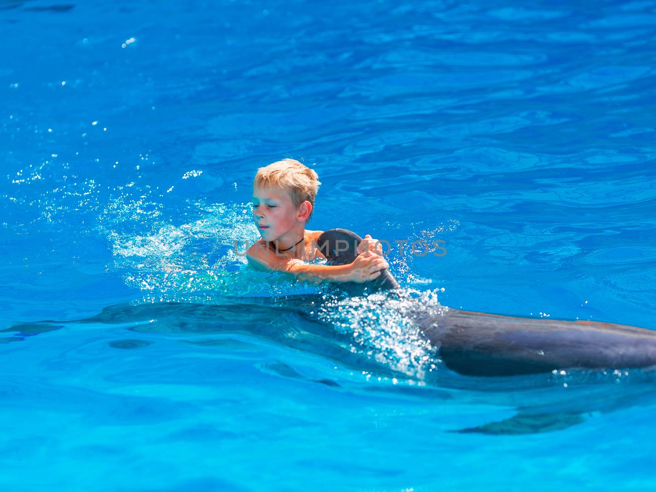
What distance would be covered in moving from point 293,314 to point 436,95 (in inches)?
323

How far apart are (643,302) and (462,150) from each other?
5.06 m

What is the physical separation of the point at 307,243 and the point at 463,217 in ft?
6.68

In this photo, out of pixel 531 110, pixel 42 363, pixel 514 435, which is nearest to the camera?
pixel 514 435

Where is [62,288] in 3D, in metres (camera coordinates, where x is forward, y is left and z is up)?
(10.47, 1.76, -0.28)

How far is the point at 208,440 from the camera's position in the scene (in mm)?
6777

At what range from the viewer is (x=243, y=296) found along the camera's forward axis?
9.61m

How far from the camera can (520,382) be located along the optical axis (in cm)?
730

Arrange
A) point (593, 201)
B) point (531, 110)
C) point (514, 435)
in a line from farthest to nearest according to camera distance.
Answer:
1. point (531, 110)
2. point (593, 201)
3. point (514, 435)

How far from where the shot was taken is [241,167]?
1426 cm

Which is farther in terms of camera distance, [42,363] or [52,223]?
[52,223]

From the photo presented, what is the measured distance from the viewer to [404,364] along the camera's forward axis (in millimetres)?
7787

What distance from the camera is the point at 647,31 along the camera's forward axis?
1936 cm

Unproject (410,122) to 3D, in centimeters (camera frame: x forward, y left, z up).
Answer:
(1548, -81, 121)

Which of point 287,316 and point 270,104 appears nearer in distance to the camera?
point 287,316

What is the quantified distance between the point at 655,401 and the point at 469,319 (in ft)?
4.65

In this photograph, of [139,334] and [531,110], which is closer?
[139,334]

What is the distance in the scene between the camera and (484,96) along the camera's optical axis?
16.4 meters

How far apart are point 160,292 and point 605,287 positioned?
278 centimetres

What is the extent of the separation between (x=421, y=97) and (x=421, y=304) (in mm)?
8292

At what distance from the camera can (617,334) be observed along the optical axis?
731cm

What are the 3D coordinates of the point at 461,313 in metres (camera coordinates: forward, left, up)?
(8.28, -0.70, -0.36)

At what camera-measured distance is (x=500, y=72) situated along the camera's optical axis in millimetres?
17612
